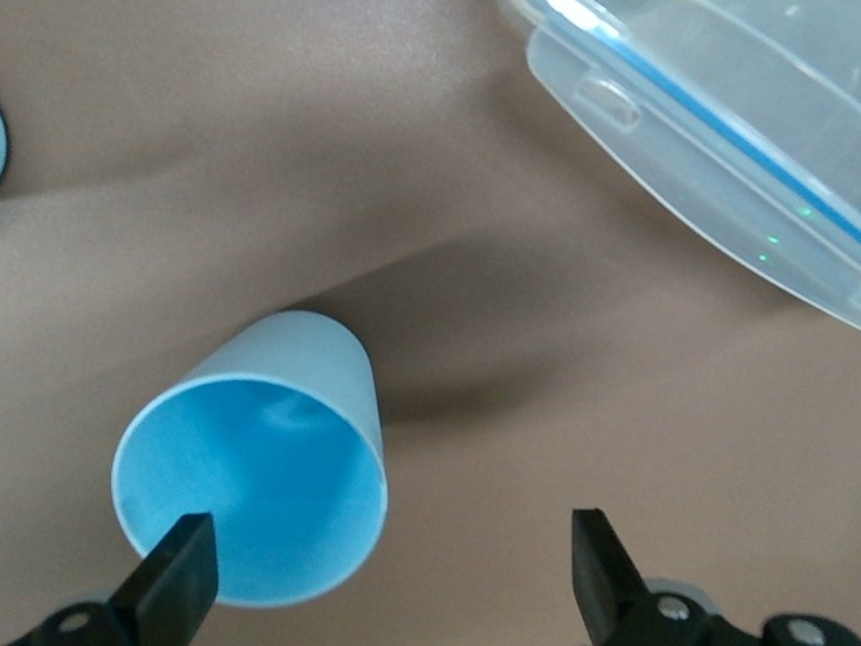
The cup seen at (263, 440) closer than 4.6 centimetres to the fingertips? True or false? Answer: False.
